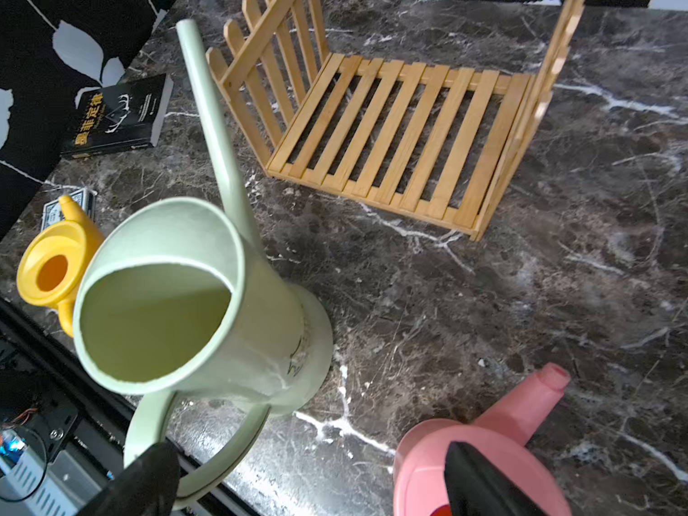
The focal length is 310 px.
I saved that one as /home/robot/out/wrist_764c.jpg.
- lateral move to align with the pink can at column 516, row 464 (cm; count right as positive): 12.1
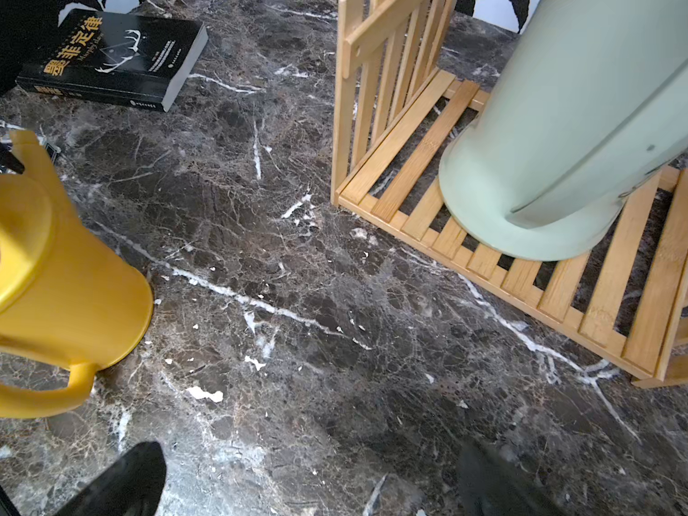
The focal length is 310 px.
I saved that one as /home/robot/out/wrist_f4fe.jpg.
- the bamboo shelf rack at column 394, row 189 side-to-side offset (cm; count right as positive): 8.1
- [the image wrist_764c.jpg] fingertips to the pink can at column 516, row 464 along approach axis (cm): 5.2
